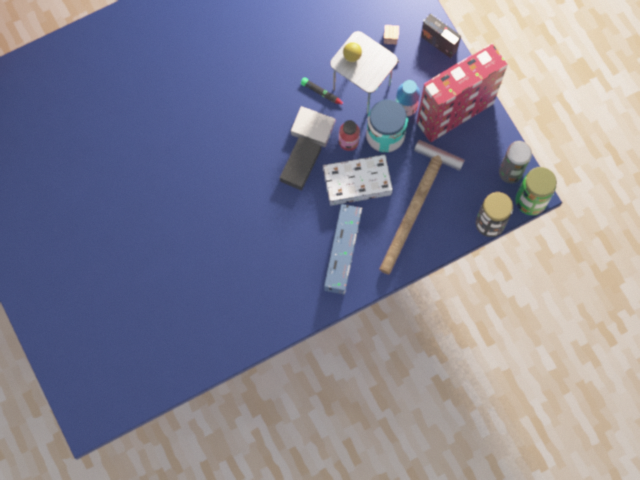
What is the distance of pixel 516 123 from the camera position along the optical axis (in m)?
3.452

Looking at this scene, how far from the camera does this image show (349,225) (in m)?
2.631

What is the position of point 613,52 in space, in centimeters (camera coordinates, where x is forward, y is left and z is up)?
(351.0, -84.6, 54.0)

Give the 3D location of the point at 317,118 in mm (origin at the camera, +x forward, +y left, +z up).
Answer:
(2712, 6, 271)

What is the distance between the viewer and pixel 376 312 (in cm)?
330.5

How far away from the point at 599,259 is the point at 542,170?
0.861 metres

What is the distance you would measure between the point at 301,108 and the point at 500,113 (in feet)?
1.472

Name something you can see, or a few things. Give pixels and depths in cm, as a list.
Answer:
- jar [386, 125]: 261.6 cm

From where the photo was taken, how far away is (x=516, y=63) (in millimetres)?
3501

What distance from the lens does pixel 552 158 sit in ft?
11.230

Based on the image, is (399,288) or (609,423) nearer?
(399,288)

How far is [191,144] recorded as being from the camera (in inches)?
107.32

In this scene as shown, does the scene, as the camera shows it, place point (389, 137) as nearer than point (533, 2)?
Yes

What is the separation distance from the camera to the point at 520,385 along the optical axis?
10.664ft

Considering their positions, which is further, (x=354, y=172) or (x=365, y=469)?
(x=365, y=469)

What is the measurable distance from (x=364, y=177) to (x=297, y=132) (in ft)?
0.600

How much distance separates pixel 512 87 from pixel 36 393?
5.161 feet

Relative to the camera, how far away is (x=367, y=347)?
10.758ft
